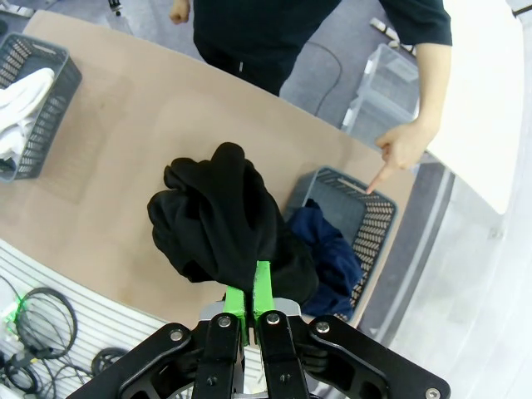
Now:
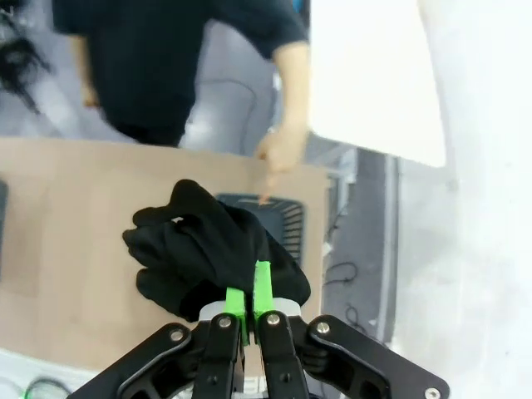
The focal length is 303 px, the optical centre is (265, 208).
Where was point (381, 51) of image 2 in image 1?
[491, 85]
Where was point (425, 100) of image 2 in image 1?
[511, 147]
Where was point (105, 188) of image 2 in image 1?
[197, 113]
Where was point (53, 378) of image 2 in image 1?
[58, 291]
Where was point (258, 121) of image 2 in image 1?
[339, 99]
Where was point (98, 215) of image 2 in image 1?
[179, 140]
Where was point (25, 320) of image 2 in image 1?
[52, 227]
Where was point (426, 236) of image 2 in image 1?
[454, 270]
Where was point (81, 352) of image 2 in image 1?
[106, 279]
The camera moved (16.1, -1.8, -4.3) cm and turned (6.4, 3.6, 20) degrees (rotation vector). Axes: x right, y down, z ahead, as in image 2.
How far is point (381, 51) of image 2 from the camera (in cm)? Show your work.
Match in image 1: (491, 85)
Lens distortion: too large to triangulate
Depth by eye ≈ 101.4 cm
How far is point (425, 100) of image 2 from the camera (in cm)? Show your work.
Match in image 1: (511, 147)
Lens distortion: too large to triangulate
Depth by eye ≈ 104.2 cm
